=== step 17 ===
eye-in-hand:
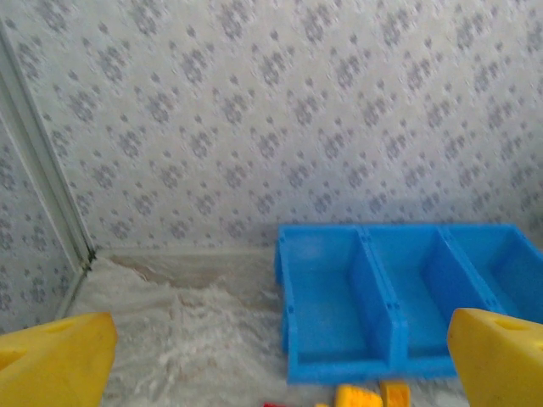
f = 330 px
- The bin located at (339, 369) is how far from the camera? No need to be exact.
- 45 centimetres.
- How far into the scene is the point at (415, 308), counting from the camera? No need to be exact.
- 60 centimetres.
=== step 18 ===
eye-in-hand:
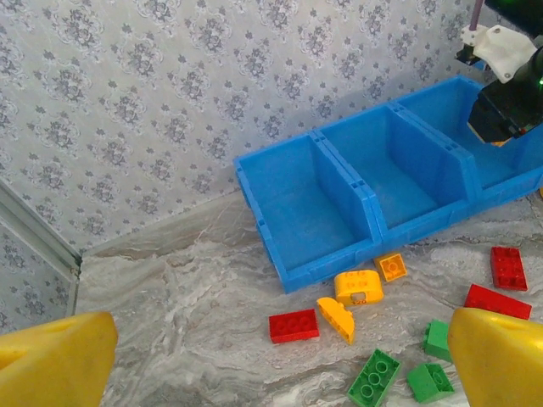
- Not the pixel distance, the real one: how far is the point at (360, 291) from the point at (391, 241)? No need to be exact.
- 9 centimetres.
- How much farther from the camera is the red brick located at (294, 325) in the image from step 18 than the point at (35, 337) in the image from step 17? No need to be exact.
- 37 centimetres.
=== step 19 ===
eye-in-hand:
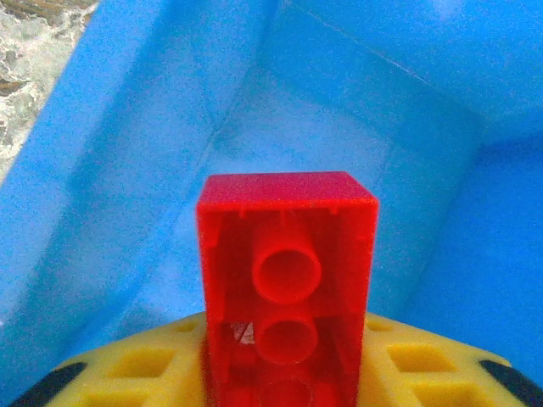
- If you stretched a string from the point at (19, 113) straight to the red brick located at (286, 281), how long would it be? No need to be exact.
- 16 centimetres.
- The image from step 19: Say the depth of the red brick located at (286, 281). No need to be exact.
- 7 centimetres.
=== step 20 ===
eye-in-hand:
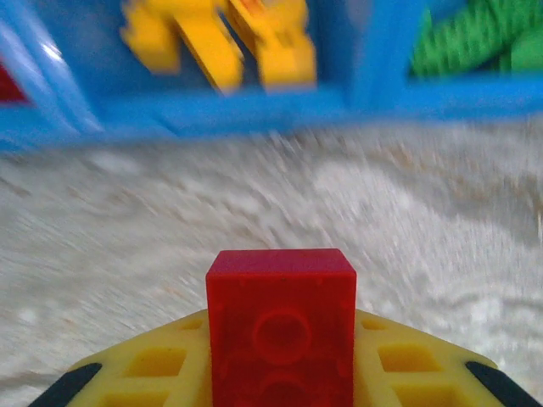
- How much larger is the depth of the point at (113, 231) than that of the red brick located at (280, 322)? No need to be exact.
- 16 centimetres.
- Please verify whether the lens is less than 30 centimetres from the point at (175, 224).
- Yes.
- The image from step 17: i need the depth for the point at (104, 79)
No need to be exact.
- 49 centimetres.
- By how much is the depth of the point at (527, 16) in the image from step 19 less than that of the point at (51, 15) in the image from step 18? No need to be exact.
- 34 centimetres.
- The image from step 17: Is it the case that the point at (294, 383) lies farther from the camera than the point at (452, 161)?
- No.
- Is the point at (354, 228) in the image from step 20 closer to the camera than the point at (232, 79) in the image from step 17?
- Yes.
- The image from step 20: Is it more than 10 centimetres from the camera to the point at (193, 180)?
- Yes.
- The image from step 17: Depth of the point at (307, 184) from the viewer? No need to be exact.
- 64 centimetres.
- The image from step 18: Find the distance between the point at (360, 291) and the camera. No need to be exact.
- 44 centimetres.
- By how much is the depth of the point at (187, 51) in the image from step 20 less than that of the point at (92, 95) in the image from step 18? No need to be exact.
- 30 centimetres.
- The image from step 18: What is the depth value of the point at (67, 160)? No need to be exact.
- 57 centimetres.
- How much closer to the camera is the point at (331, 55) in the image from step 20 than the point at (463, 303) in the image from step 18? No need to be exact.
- 24 centimetres.
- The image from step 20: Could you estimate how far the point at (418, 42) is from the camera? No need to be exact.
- 21 centimetres.
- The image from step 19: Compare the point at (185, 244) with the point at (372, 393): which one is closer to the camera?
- The point at (372, 393).
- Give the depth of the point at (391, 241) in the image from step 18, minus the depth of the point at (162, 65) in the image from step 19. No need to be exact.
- 41 centimetres.
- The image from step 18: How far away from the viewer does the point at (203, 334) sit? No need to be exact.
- 48 centimetres.
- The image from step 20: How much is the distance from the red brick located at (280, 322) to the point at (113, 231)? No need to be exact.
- 19 centimetres.
